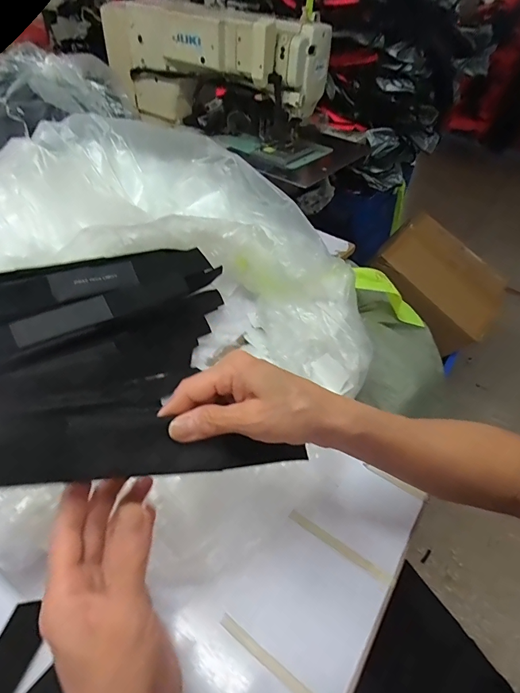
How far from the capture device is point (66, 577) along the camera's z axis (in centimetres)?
22.2

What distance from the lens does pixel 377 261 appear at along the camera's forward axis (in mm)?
1185

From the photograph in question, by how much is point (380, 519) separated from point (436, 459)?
0.525 feet

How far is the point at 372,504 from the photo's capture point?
0.439m

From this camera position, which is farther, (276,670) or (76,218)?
(76,218)

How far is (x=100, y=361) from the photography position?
1.547ft

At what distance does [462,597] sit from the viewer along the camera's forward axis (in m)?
1.048

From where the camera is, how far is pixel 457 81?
4.852 feet

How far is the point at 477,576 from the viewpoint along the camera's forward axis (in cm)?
106.2

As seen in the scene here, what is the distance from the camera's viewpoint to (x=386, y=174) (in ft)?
5.023

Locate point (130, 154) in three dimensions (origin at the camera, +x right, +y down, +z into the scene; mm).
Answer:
(-202, -301, 612)

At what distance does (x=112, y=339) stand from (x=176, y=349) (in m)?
0.080

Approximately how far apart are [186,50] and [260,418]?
3.185 ft

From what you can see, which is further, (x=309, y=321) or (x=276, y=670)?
(x=309, y=321)

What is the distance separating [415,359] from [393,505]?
0.315 metres

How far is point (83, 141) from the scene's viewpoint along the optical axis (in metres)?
0.596

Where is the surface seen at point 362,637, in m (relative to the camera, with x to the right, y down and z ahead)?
(0.093, 0.265, 0.359)

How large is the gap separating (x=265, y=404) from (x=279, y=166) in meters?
0.772

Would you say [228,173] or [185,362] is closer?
[185,362]

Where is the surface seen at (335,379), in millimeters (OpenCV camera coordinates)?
(94, 41, 484)

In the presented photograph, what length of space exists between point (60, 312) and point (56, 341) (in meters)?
0.034

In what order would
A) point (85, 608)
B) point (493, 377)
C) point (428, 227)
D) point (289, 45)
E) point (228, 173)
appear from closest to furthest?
point (85, 608) < point (228, 173) < point (289, 45) < point (428, 227) < point (493, 377)

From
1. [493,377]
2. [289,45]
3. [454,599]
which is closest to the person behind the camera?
[289,45]
